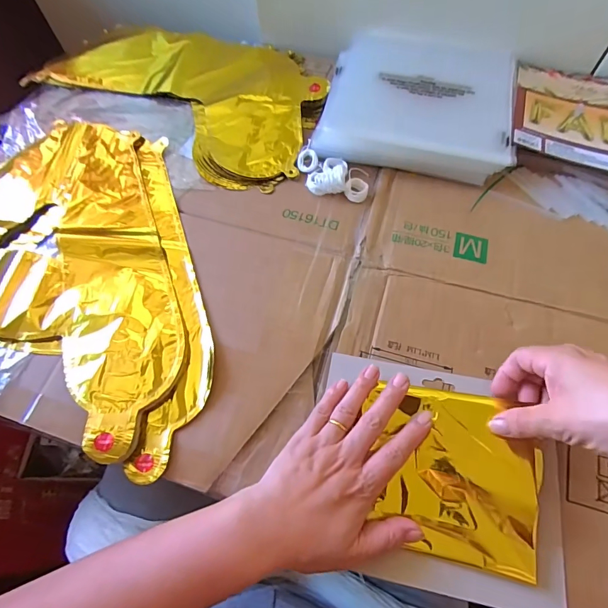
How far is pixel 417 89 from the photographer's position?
487 millimetres

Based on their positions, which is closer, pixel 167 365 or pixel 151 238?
pixel 167 365

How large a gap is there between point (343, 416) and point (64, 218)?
37.9cm

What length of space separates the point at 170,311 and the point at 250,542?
0.216 meters

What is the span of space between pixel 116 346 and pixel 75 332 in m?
0.044

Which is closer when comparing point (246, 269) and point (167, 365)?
point (167, 365)

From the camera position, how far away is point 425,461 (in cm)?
30.7

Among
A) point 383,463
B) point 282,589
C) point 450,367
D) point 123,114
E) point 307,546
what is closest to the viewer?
point 307,546

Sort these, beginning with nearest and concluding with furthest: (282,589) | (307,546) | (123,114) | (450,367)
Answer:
(307,546)
(450,367)
(282,589)
(123,114)

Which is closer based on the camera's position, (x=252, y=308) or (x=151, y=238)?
(x=252, y=308)

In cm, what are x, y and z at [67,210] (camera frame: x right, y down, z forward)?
(-27.0, -10.7, 43.7)

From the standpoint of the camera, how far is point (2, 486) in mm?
744

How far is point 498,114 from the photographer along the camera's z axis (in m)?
0.456

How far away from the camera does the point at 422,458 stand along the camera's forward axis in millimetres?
308

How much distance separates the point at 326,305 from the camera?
37.8 centimetres

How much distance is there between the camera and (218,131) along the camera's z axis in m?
0.490

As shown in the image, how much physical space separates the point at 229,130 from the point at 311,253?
0.215 meters

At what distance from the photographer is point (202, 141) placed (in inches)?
19.11

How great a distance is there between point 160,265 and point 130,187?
0.131 m

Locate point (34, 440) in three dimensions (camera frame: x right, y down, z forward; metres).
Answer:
(-0.540, 0.275, 0.767)

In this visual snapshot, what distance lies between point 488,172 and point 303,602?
486mm

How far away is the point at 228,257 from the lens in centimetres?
40.2

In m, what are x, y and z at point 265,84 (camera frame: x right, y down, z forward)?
(-0.053, -0.307, 0.533)
